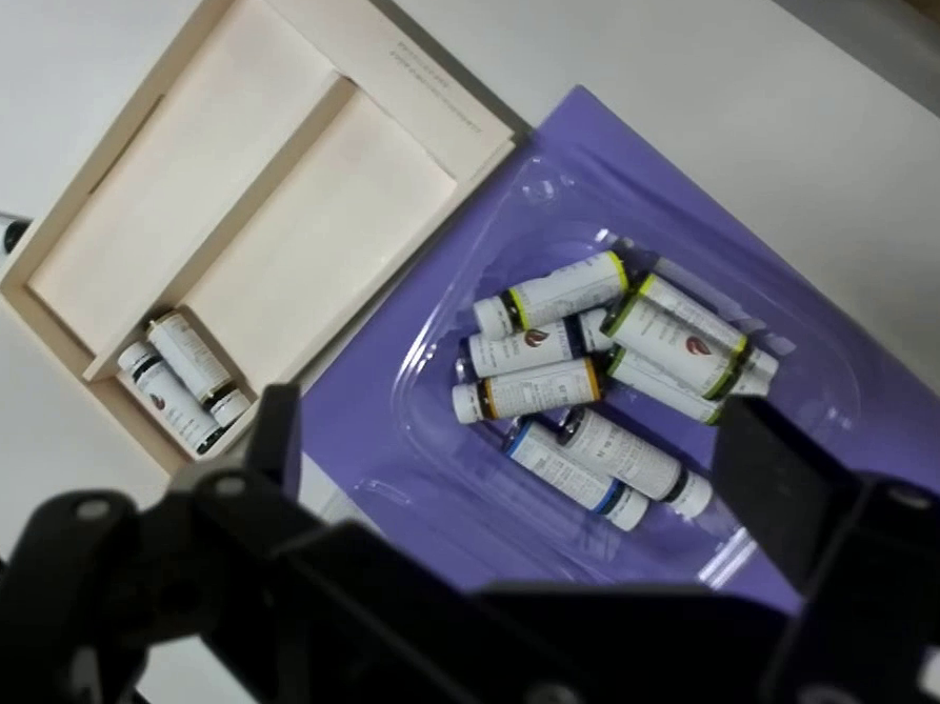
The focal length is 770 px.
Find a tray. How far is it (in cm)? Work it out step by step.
Location: (320, 235)
Edges: (130, 99), (359, 311)
Span in the image = √((359 − 130)² + (311 − 99)²) = 312 px
Actual span ≈ 18.5 cm
Depth = focal length × actual span / span in the image = 770 × 18.5 / 312 = 45.7 cm
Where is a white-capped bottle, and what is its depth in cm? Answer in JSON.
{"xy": [626, 456], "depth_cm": 39.2}
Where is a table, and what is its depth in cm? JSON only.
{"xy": [4, 74], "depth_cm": 49.3}
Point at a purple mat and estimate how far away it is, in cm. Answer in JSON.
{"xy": [901, 419], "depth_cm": 38.3}
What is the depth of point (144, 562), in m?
0.109
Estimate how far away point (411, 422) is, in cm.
45.0
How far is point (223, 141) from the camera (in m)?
0.455
